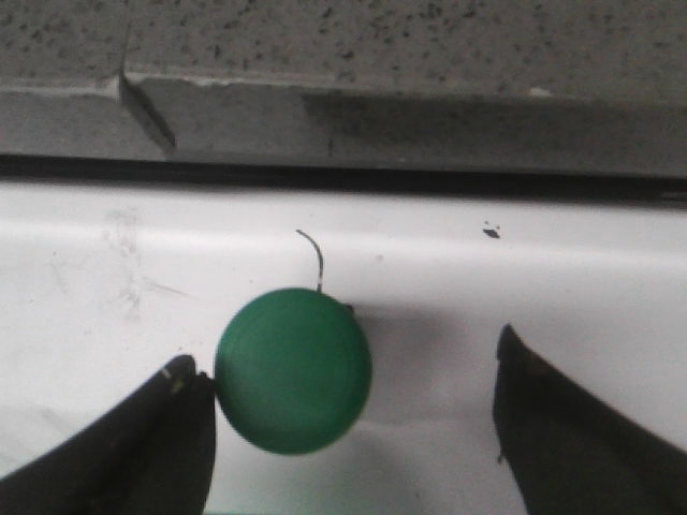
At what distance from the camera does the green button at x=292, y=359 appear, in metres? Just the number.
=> 0.128
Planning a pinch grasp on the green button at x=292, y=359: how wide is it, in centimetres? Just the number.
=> 3.8
